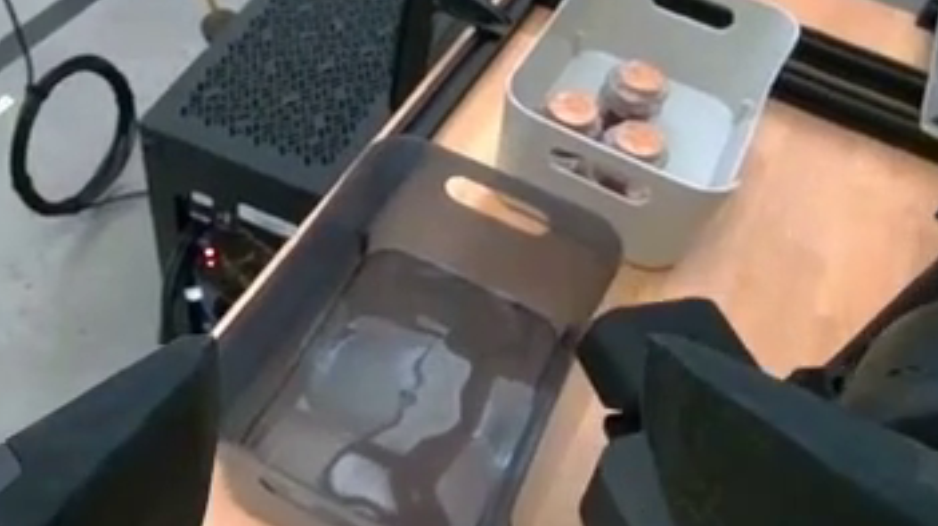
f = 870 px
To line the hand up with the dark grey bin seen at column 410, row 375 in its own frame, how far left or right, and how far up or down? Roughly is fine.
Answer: right 1 inch, down 7 inches
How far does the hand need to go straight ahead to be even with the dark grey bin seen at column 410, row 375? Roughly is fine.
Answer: about 12 inches
